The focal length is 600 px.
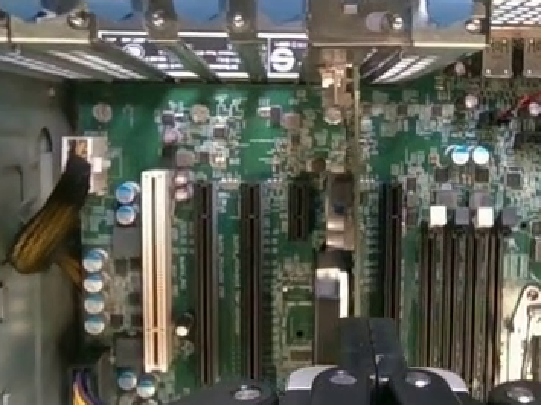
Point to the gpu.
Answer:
(334, 262)

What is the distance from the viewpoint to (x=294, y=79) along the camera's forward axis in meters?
0.25

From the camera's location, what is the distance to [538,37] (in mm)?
238

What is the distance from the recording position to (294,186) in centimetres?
26.2

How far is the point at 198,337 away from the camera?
26.8 centimetres

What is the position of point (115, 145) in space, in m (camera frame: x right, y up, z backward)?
(-0.067, 0.025, -0.267)

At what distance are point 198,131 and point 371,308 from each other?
0.11 m

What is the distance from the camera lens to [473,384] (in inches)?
10.67

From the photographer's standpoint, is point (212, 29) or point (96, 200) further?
point (96, 200)

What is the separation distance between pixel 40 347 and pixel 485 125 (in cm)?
20.9

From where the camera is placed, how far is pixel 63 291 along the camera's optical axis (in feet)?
0.89

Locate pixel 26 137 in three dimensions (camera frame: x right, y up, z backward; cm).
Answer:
(-9.2, 2.5, -23.4)

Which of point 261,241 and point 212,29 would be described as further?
point 261,241

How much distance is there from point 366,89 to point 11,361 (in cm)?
17.7

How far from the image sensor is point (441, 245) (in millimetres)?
264

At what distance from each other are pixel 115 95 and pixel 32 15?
0.393 feet

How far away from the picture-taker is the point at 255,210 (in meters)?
0.26

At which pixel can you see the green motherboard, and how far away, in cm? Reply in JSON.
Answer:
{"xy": [535, 159], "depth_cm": 26.3}
